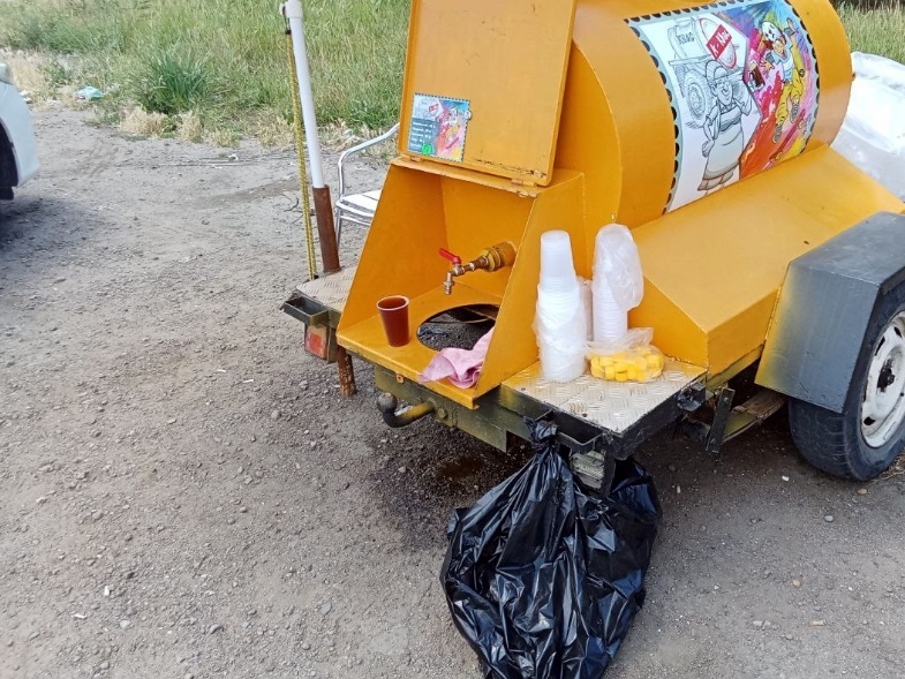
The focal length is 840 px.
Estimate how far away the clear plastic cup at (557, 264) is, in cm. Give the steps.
Edges: (557, 230), (557, 291)
True span ≈ 19.2 cm
Span in pixels = 291 - 230 = 61 px
Distance = focal length · true span / span in pixels = 840 · 19.2 / 61 = 264.4 cm
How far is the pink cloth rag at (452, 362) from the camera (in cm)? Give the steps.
Edges: (420, 381), (493, 329)
True span ≈ 28.9 cm
Span in pixels = √((493 - 420)² + (381 - 329)²) = 90 px
Distance = focal length · true span / span in pixels = 840 · 28.9 / 90 = 269.7 cm
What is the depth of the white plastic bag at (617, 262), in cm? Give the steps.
Edges: (624, 225), (624, 310)
True span ≈ 27.0 cm
Span in pixels = 310 - 225 = 85 px
Distance = focal length · true span / span in pixels = 840 · 27.0 / 85 = 266.8 cm
